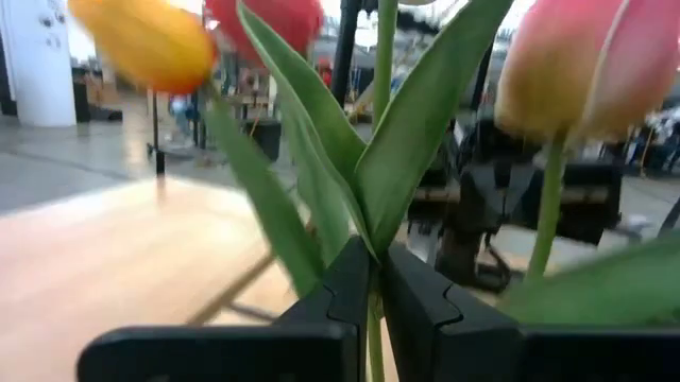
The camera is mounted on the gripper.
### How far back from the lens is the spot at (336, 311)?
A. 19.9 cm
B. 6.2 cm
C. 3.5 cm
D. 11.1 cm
B

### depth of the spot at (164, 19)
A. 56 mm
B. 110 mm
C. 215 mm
B

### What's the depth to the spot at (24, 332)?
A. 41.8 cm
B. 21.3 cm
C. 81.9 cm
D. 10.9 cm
B

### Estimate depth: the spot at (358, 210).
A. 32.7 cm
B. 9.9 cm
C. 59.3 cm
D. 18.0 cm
B

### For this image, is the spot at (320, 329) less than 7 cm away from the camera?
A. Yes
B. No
A

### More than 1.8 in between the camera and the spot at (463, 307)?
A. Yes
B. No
A

